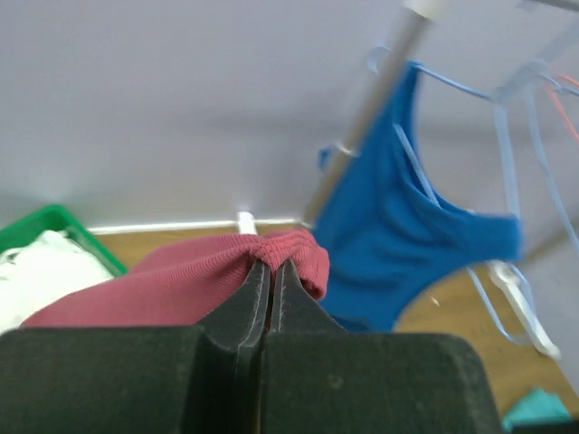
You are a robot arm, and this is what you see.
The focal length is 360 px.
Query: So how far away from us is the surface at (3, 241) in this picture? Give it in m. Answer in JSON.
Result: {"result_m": 0.536}
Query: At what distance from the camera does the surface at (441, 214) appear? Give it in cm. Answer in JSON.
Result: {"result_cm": 37.6}
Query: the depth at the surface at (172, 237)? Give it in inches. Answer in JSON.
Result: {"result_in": 26.4}
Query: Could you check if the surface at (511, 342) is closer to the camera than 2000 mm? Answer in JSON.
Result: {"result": true}
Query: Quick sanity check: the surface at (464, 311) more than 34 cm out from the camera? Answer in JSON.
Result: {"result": true}
